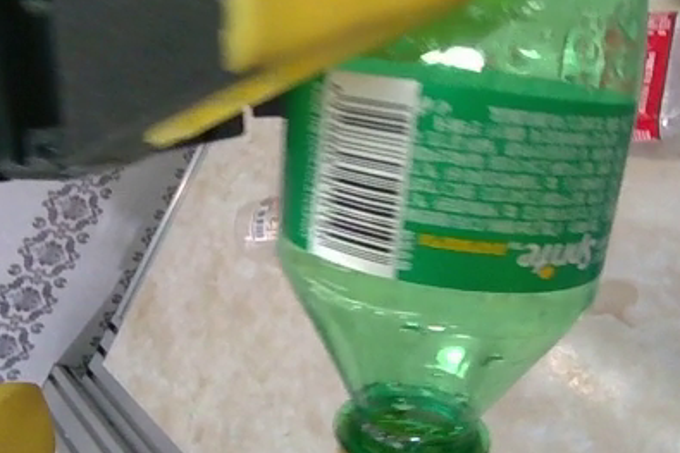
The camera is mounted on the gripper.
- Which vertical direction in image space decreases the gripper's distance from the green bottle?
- up
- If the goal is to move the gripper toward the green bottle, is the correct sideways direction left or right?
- right
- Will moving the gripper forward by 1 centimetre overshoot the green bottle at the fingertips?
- no
